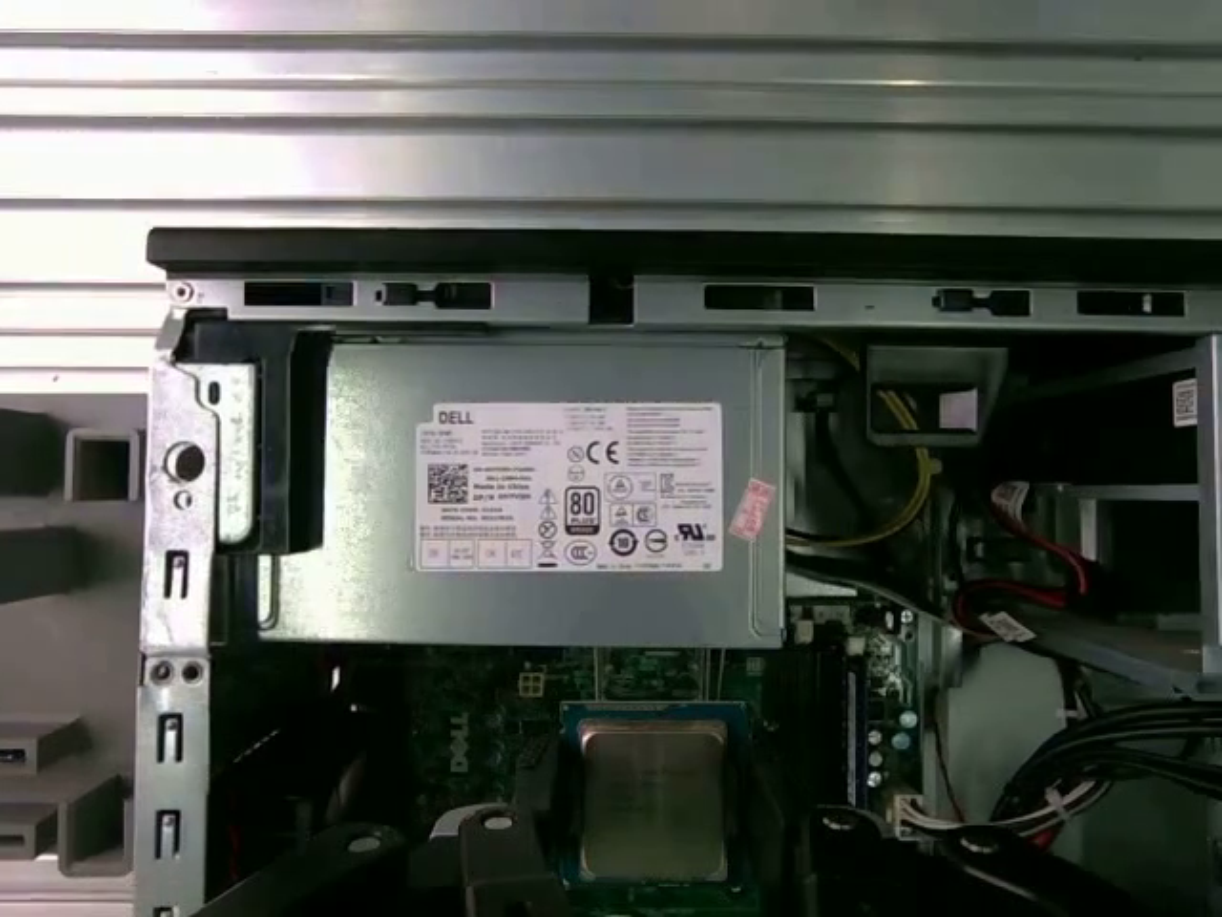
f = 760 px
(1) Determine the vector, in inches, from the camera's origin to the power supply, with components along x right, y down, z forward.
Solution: (-0.5, 0.2, 7.5)
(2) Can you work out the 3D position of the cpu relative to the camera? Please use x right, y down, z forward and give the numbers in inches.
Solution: (0.3, 2.6, 5.9)
